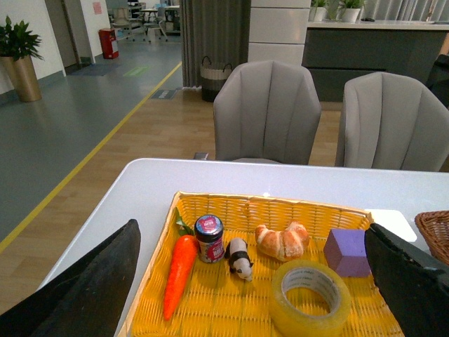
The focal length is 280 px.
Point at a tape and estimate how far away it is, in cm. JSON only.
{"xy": [316, 276], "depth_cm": 42.9}
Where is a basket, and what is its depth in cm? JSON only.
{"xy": [222, 305], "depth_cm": 42.5}
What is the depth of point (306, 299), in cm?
43.6
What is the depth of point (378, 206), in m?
0.648
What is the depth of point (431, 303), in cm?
7.0
